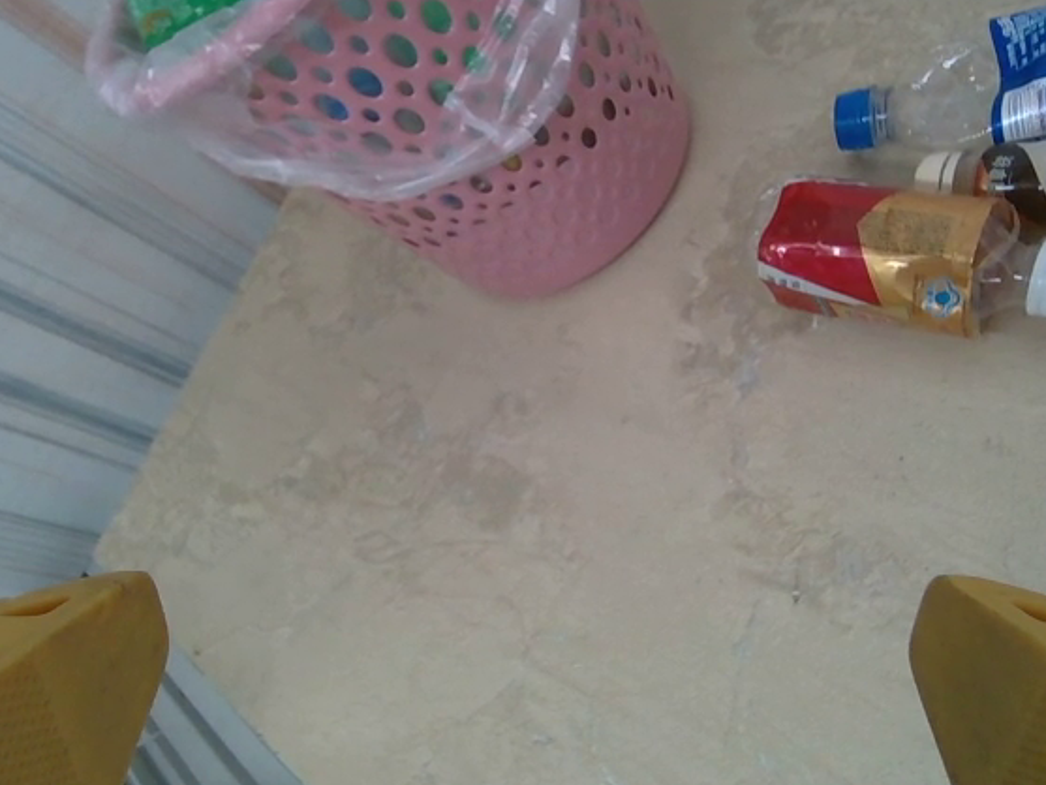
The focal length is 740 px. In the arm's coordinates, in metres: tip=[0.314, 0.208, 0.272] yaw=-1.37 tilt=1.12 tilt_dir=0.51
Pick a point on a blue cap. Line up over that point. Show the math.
Blue cap: pixel (857, 104)
Spot straight below the gripper: (906, 740)
Offset right in the picture ≈ 0.052 m, after correcting for the viewing angle (in raw pixels, the point is left of the landing spot)
Offset up in the picture ≈ 0.279 m
Picture right, in the arm's axes = (cos(yaw), sin(yaw)) = (cos(-1.37), sin(-1.37)) = (0.199, -0.980)
Picture up, in the arm's axes = (-sin(yaw), cos(yaw)) = (0.980, 0.199)
Move = offset right · picture right + offset up · picture up = 0.052 · (0.199, -0.980) + 0.279 · (0.980, 0.199) = (0.284, 0.005) m
New position = tip + move = (0.314, 0.208) + (0.284, 0.005) = (0.598, 0.213) m
Distance to move = √(0.284² + 0.005²) = 0.284 m
Lined up before the move (within 0.02 m)? 0.284 ≥ 0.02, so no
